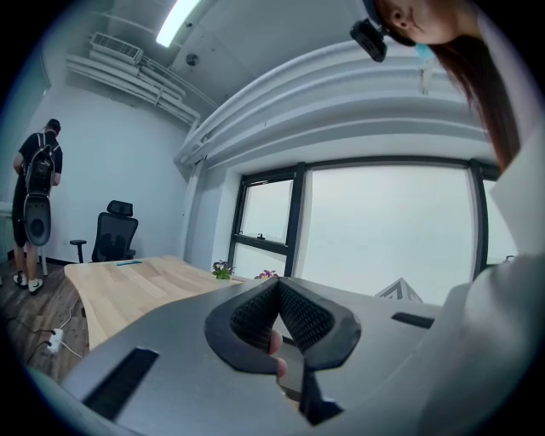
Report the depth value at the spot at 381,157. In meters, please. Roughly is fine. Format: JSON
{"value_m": 0.87}
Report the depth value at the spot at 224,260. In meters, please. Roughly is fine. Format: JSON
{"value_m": 1.60}
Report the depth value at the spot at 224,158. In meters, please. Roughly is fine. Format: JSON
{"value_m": 1.70}
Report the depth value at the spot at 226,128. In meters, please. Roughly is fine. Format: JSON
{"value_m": 1.12}
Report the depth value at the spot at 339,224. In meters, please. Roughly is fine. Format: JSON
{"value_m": 1.07}
